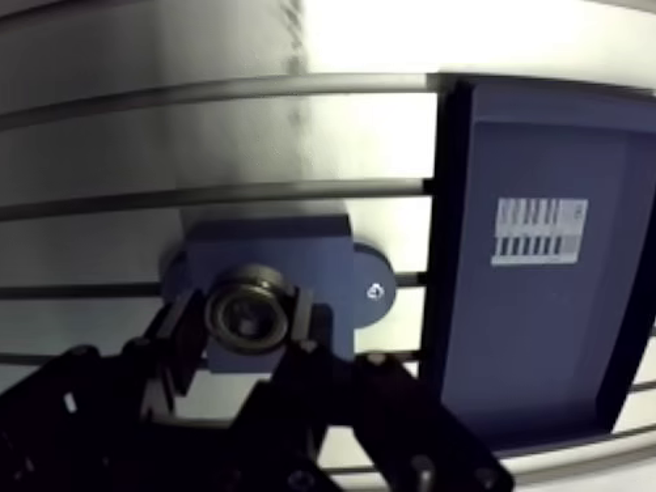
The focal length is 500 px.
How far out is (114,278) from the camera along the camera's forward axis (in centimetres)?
25.1

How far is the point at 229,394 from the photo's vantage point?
287 mm

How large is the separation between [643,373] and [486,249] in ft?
0.571

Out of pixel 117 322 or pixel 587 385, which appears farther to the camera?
pixel 587 385

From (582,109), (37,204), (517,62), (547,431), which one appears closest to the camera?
(582,109)

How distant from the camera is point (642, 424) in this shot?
0.317m

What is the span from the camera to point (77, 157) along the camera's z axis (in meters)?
0.223

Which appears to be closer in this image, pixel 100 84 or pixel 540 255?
pixel 100 84

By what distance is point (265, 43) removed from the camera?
0.204 m

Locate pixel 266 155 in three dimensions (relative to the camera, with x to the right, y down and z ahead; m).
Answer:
(-0.028, -0.041, 0.226)

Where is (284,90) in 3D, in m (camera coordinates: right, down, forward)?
(-0.020, -0.070, 0.220)

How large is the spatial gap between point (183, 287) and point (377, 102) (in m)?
0.128

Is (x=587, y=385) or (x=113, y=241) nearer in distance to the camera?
(x=113, y=241)

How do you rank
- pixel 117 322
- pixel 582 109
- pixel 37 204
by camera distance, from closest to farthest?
pixel 582 109, pixel 37 204, pixel 117 322

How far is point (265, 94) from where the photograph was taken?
21.8 cm

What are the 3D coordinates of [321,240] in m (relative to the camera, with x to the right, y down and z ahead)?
(-0.003, -0.003, 0.218)

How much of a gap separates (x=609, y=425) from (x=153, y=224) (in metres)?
0.299

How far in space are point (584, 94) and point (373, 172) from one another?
4.04 inches

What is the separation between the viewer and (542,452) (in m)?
0.323

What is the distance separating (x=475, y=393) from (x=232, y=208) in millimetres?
177

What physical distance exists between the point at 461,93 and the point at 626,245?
0.133 metres

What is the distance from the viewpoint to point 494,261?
0.802 ft

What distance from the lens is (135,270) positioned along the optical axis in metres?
0.250
